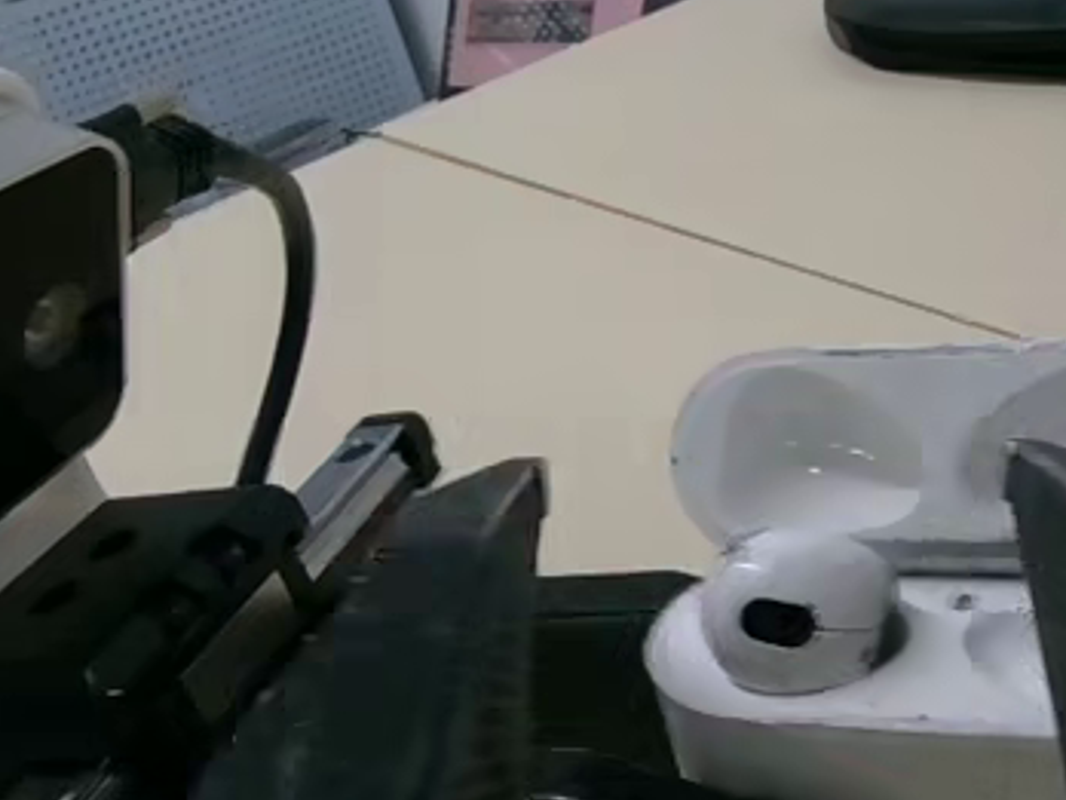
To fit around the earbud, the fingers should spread 0.017 m.
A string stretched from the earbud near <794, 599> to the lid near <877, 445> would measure 0.018 m.
